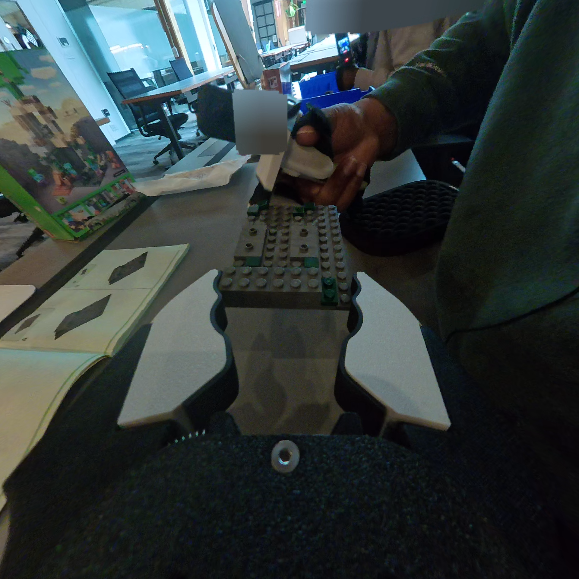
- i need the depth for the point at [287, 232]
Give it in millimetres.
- Close to 153 millimetres.
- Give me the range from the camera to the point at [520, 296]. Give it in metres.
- I'd estimate 0.144 metres.
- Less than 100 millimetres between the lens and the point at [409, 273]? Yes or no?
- no
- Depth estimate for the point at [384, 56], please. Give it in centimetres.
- I'd say 82.7 centimetres.
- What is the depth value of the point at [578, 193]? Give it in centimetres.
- The point at [578, 193] sits about 12.8 centimetres away.
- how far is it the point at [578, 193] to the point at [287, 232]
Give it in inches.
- That's roughly 6.2 inches.
